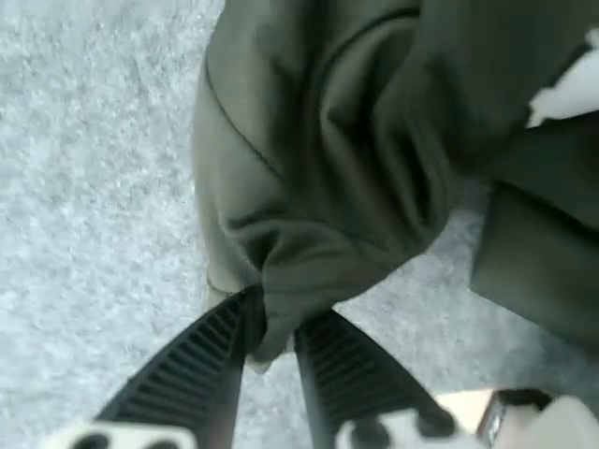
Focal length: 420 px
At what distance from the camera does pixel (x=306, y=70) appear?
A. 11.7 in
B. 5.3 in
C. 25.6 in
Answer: B.
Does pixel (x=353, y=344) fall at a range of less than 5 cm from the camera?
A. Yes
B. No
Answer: B.
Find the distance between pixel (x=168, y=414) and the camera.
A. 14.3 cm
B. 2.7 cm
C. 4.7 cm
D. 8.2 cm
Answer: D.
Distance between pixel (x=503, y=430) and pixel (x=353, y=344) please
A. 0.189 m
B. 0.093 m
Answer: B.
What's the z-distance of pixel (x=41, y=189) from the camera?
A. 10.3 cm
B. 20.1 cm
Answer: B.
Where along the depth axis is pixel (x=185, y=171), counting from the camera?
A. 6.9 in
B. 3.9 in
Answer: A.
